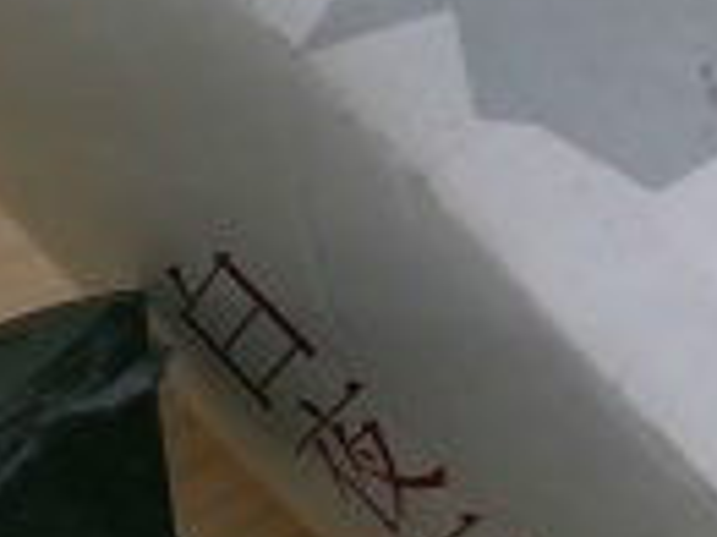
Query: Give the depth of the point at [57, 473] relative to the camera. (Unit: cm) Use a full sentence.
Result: The point at [57, 473] lies at roughly 7.8 cm from the camera.
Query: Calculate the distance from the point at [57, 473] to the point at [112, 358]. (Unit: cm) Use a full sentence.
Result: A straight line from the point at [57, 473] to the point at [112, 358] would be 1.1 cm long.
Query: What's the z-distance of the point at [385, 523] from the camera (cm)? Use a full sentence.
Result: The depth of the point at [385, 523] is 10.3 cm.
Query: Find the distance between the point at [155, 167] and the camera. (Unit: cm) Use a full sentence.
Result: The point at [155, 167] is at a depth of 9.0 cm.
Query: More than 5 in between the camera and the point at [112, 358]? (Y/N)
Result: N
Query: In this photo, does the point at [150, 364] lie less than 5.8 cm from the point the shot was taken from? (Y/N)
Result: N
